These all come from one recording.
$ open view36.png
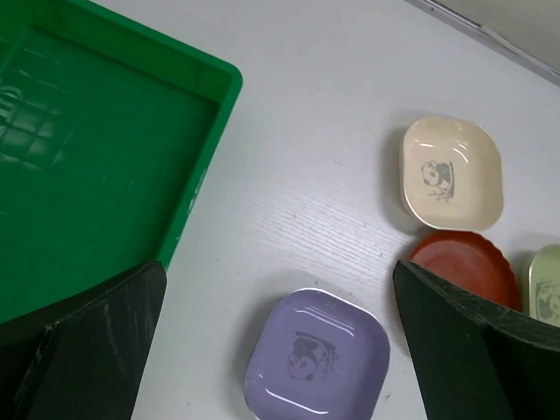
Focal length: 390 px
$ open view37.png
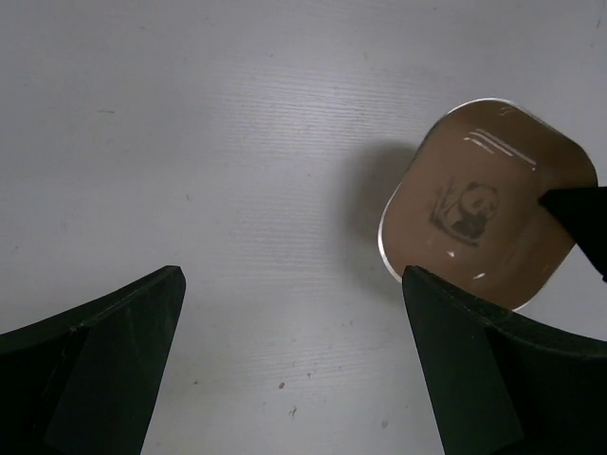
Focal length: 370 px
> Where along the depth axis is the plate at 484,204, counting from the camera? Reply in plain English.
Approximately 29.6 cm.
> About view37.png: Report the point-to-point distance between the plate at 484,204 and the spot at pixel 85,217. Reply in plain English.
It comes to 30.3 cm.
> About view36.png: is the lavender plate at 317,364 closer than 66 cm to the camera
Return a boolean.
True
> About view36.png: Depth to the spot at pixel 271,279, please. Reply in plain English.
Estimated at 42.7 cm.
